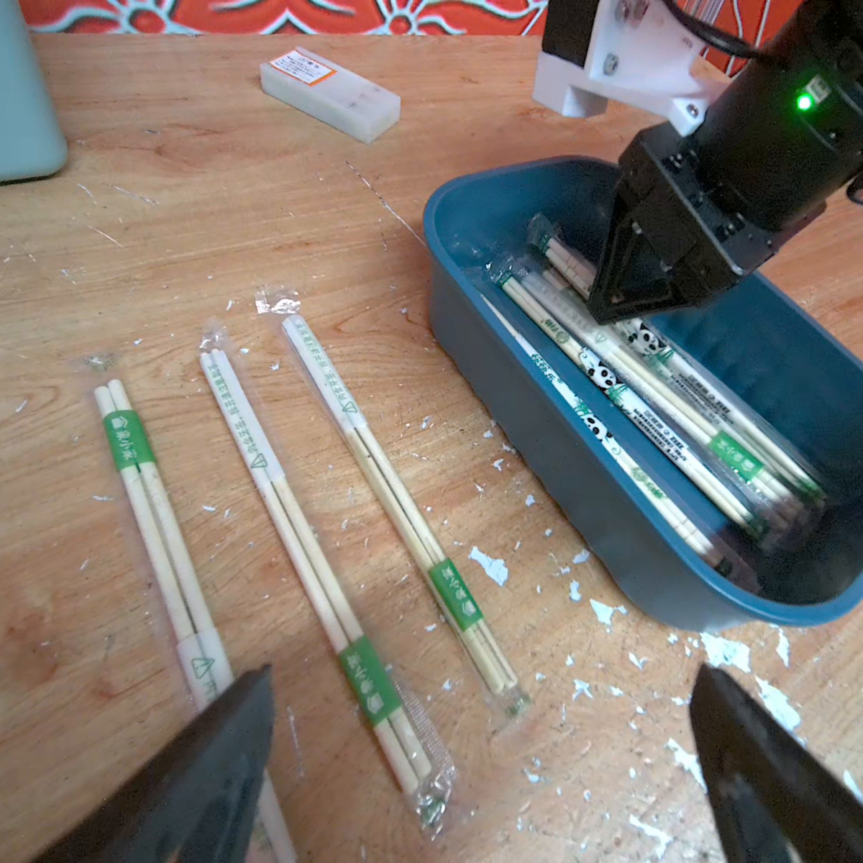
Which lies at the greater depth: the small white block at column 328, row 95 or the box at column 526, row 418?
the small white block
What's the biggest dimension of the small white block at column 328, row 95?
around 102 millimetres
